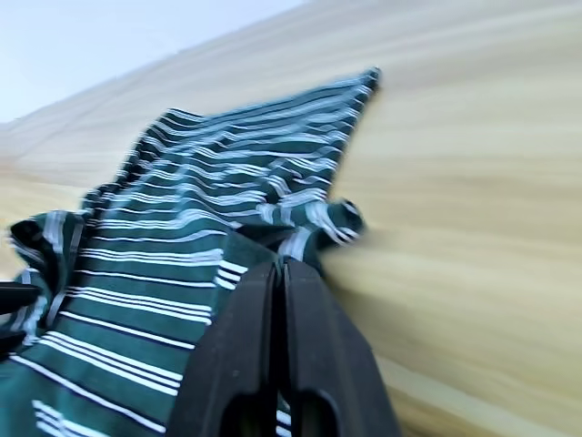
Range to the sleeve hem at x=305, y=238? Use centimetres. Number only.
13.6

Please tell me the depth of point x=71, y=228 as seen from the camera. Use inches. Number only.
9.5

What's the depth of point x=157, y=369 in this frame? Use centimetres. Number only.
14.6

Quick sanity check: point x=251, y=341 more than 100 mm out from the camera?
no

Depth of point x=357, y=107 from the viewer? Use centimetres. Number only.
22.3

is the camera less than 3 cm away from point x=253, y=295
no

